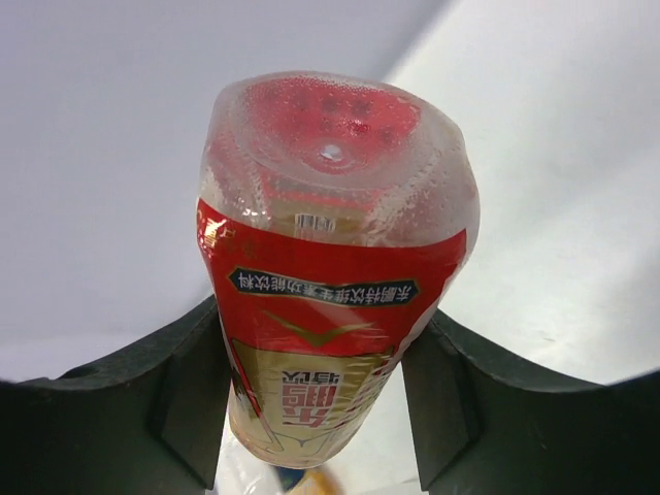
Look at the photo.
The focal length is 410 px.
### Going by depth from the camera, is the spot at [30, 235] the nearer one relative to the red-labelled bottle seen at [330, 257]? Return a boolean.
false

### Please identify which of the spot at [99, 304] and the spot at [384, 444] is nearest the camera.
the spot at [384, 444]

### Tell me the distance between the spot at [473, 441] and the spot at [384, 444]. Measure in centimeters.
~48.2 centimetres

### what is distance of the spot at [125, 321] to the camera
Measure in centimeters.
~93.5 centimetres

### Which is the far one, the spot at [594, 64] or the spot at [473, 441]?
the spot at [594, 64]

